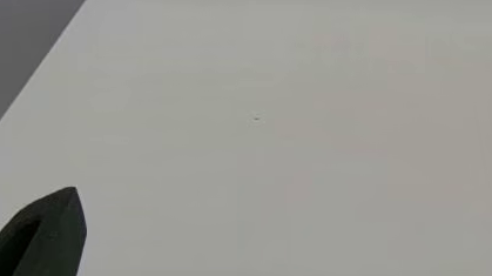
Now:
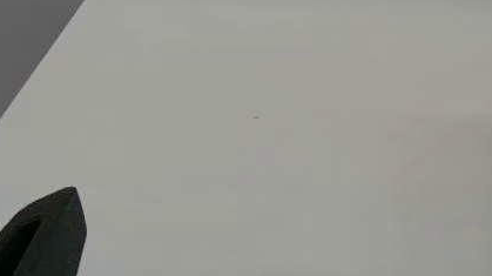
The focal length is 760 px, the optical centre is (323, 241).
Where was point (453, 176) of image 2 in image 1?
[453, 177]
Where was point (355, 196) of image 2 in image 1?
[354, 197]
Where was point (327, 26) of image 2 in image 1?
[326, 27]
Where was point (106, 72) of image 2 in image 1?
[106, 73]
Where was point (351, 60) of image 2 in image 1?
[351, 61]
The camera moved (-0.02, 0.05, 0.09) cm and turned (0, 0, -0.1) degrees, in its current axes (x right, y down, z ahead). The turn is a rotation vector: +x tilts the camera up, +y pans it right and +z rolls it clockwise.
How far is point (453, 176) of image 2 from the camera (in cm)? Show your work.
In image 1: (453, 177)
Lens distortion: small
Without the rotation = (453, 177) rotated by (0, 0, 0.1) degrees = (453, 177)
Disparity in y = 177 - 176 = 1 px, too small to triangulate
Estimated depth ≈ 48.1 cm
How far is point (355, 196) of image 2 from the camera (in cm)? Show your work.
In image 1: (354, 197)
Lens distortion: small
Without the rotation = (354, 197) rotated by (0, 0, 0.1) degrees = (354, 197)
Disparity in x = 354 - 355 = -1 px, too small to triangulate
Estimated depth ≈ 46.3 cm
